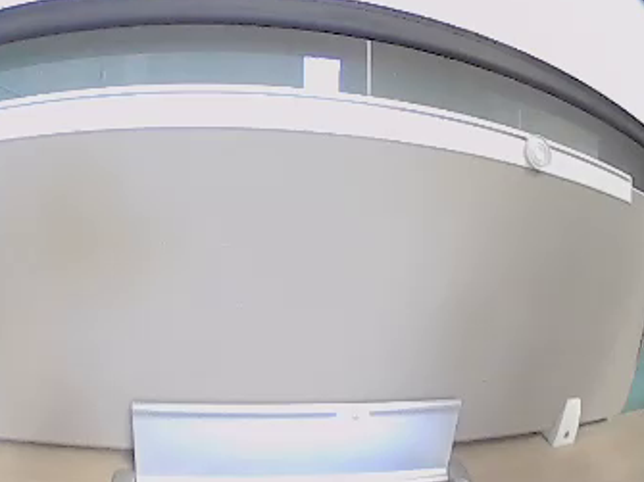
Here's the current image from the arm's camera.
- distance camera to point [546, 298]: 50.3 centimetres
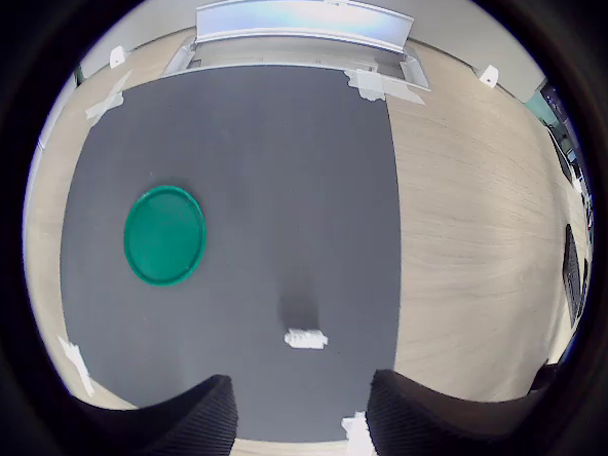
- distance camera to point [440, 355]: 22.0 centimetres
